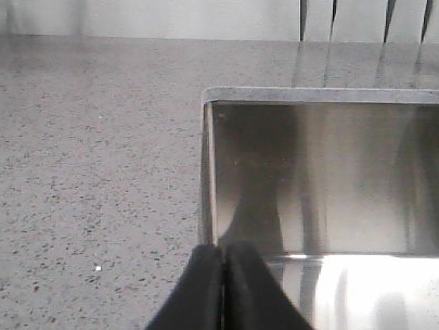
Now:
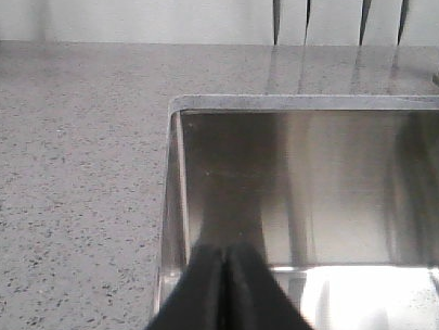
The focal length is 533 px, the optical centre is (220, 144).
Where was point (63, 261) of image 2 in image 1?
[114, 229]
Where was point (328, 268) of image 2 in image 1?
[347, 257]
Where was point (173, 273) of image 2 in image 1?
hidden
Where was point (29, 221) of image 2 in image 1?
[81, 195]
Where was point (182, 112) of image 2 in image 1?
[213, 103]
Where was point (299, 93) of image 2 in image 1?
[326, 87]
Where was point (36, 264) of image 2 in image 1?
[89, 231]
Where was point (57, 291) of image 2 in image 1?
[111, 254]
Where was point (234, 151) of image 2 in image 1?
[262, 141]
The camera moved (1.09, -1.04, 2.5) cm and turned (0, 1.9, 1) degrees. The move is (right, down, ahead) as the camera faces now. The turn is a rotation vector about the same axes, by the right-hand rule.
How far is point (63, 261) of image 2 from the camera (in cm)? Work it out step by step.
Match in image 1: (114, 229)
Lens distortion: small
Without the rotation = (114, 229) rotated by (0, -1.9, -1) degrees = (97, 232)
Disparity in x = 97 - 63 = 34 px
Pixels from centre = 97 - 220 = -123 px
Depth = (focal length * move right - pixels from centre * move ahead) / disparity = (533 * 1.09 - (-123) * 2.5) / 34 = (580.97 - (-307.5)) / 34 = 888.47 / 34 = 26.1 cm
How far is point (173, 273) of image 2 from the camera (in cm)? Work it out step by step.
Match in image 1: hidden, so can't triangulate
Depth: about 34.1 cm
